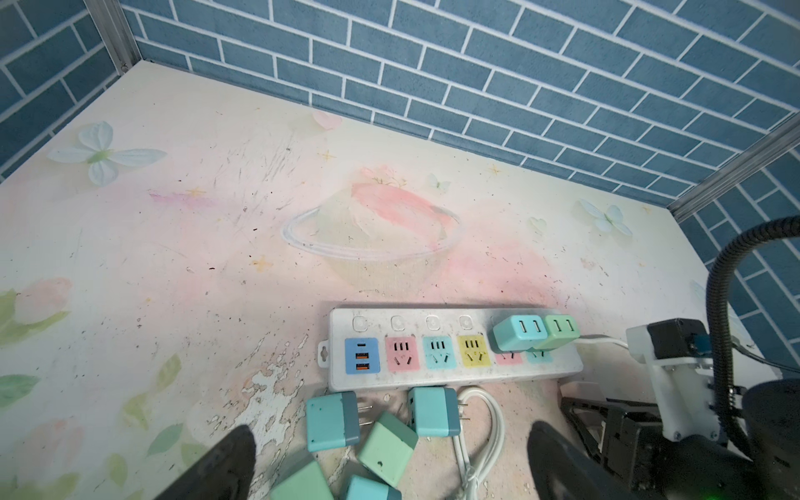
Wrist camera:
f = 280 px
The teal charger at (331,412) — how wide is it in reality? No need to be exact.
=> about 46 mm
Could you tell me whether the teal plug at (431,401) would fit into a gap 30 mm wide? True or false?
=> false
